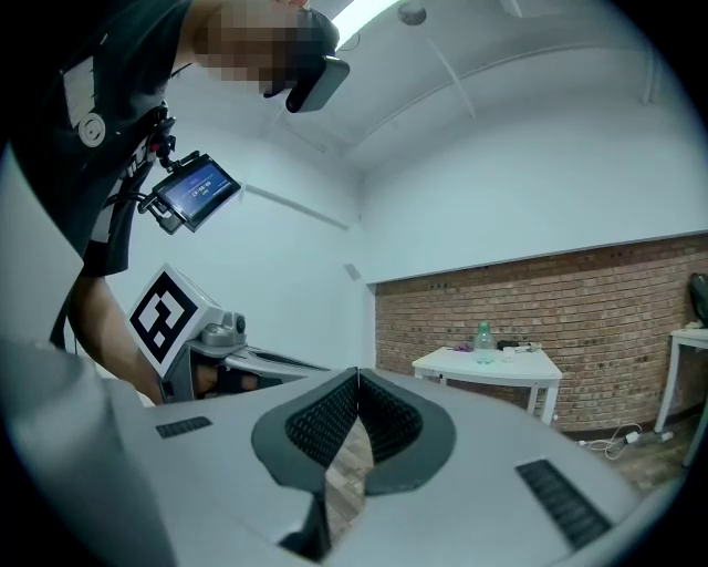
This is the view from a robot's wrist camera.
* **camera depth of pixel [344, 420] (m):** 0.08
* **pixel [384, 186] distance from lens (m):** 1.93
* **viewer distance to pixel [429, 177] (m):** 1.49
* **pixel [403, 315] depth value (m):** 1.74
